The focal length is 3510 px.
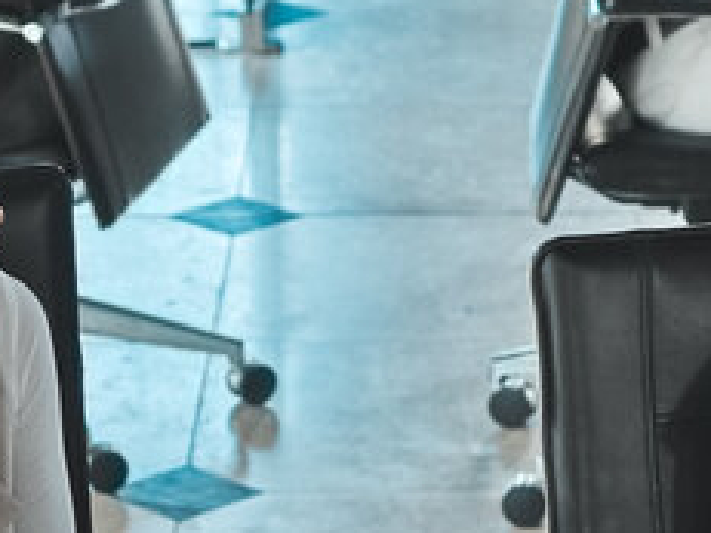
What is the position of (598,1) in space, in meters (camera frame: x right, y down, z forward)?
(0.28, -0.31, 4.07)

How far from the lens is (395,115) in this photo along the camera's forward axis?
19.5ft

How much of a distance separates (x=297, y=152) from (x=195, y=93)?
119 centimetres

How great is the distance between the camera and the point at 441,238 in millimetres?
5336

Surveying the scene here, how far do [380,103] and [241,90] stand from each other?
27 cm

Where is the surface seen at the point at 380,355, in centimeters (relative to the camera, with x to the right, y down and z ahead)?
(3, 12, 485)

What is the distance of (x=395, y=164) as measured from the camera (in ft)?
18.7

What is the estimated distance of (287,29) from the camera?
6.53 meters

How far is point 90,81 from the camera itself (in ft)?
14.0

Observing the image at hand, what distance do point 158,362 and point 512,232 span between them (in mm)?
761

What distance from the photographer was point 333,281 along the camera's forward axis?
16.9 feet

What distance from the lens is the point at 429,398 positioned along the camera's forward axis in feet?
15.3

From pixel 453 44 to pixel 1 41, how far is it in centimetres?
220

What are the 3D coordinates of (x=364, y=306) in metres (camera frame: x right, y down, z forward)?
(0.01, 0.06, 5.04)

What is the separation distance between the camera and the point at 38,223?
8.03 ft

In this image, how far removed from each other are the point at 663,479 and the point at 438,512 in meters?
1.96

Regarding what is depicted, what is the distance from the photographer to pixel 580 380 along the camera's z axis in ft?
7.64
